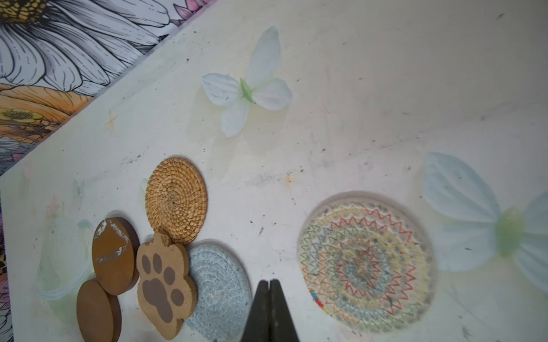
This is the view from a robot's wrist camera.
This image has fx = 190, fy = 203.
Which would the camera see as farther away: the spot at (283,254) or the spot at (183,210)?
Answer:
The spot at (183,210)
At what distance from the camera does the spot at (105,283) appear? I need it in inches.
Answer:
12.1 inches
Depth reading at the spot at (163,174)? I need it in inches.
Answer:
10.4 inches
